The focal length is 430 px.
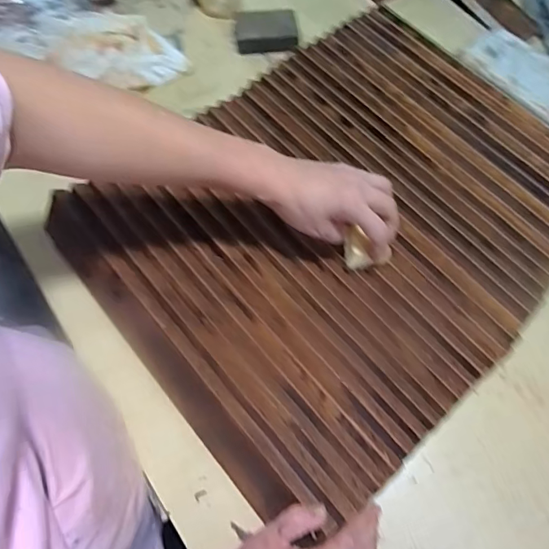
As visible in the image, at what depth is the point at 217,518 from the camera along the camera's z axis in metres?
0.410

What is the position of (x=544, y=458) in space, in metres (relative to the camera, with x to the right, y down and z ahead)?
(0.288, 0.196, 0.415)

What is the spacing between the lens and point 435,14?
75.2 centimetres

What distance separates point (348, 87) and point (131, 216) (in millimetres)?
336

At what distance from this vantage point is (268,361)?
425 mm

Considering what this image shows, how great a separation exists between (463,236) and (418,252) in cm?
6.5

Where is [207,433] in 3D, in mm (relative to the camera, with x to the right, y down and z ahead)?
(-68, 167, 450)

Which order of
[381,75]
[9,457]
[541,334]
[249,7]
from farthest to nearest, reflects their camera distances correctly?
[249,7]
[381,75]
[541,334]
[9,457]

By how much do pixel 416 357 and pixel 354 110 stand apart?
13.60 inches

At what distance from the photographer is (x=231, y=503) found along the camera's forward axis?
416 mm

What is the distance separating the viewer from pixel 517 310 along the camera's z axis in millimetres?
435

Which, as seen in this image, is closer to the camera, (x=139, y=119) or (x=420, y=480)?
(x=139, y=119)

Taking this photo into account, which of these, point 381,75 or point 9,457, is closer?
point 9,457

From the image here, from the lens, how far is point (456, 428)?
0.433 meters

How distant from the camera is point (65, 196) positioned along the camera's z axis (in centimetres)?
52.9

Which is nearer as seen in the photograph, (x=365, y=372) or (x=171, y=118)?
(x=171, y=118)

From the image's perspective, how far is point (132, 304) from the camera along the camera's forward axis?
19.58 inches

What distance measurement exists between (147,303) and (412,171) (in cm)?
35.0

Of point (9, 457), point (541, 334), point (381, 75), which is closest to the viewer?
point (9, 457)

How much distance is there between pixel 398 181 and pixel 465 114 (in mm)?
154

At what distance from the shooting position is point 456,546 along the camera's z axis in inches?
15.03

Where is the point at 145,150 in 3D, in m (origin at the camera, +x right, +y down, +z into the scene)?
(-0.100, -0.098, 0.358)

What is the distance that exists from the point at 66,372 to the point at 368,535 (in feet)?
1.001
